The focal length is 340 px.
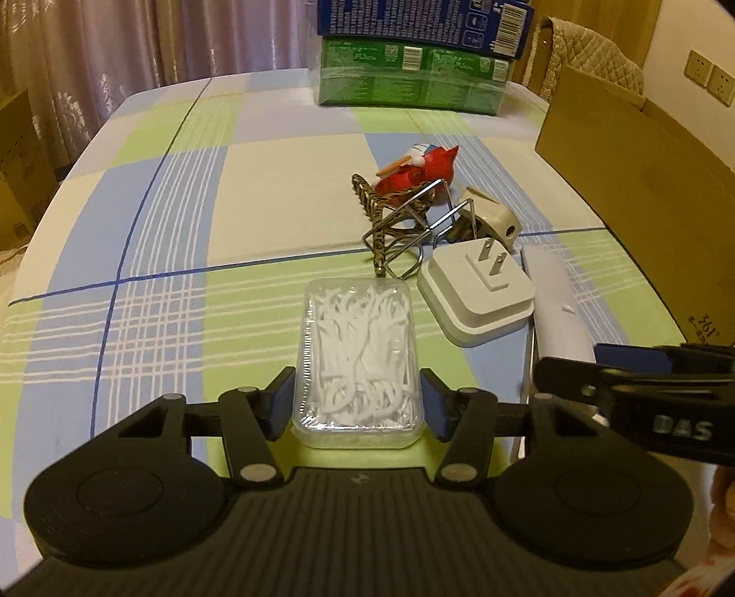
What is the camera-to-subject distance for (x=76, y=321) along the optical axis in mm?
178

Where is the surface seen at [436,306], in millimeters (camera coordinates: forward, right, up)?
(202, 46, -9)

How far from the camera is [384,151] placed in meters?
0.330

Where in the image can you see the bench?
[161, 229]

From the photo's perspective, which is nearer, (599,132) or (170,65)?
(599,132)

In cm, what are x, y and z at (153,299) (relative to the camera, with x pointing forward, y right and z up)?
(19.8, -13.7, -0.5)

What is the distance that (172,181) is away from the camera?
0.276 meters

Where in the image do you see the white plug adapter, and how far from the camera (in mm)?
(477, 294), 188 mm

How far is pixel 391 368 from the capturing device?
14.7 cm

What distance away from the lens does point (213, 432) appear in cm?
9.0

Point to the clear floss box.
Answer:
(359,353)

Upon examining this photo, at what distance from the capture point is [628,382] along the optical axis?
100mm

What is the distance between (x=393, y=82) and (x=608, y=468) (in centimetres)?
44.2

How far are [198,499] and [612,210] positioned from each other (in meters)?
0.398

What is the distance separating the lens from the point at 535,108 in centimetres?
50.8

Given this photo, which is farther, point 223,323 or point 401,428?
point 223,323

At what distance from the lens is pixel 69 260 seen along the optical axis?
0.208 meters

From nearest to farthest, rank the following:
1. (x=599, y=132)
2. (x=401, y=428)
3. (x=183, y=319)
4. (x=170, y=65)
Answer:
(x=401, y=428), (x=183, y=319), (x=599, y=132), (x=170, y=65)

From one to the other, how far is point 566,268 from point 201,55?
1386mm

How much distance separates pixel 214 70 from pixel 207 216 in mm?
1222
